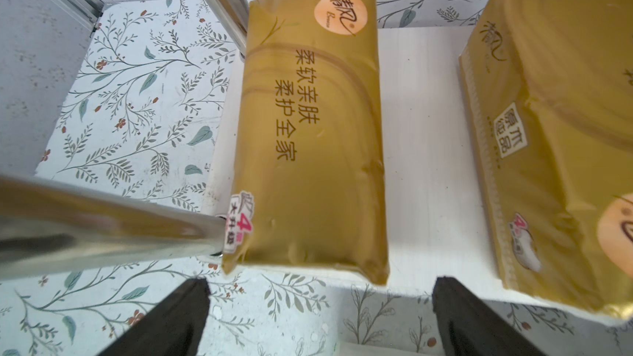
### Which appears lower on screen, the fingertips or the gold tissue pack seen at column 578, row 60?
The fingertips

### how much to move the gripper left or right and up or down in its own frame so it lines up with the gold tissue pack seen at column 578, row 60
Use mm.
Right: 114 mm; up: 72 mm

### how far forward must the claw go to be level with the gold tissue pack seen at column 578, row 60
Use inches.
Approximately 2.2 in

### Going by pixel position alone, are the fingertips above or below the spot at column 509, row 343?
Above

